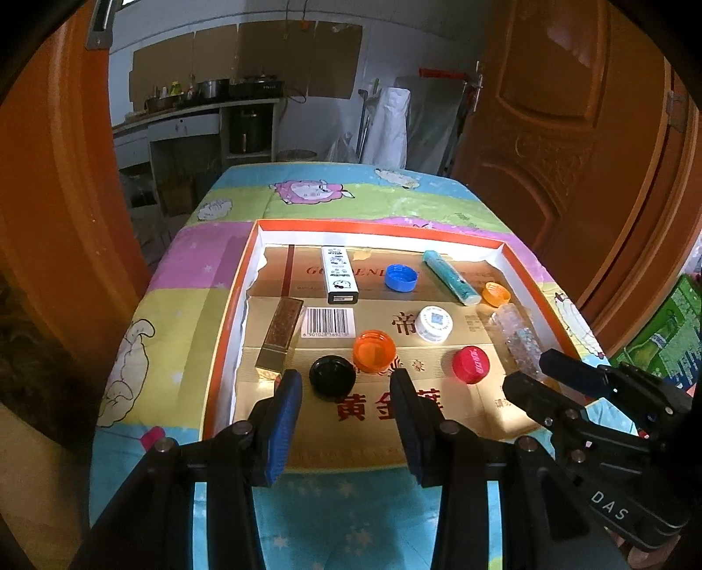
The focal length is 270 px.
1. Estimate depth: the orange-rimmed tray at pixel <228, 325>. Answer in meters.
~0.174 meters.
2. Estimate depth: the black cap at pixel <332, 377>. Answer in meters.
~0.171 meters.
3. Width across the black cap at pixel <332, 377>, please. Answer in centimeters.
~3.0 centimeters.
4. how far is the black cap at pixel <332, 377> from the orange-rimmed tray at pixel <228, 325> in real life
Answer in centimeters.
~8.0 centimeters.
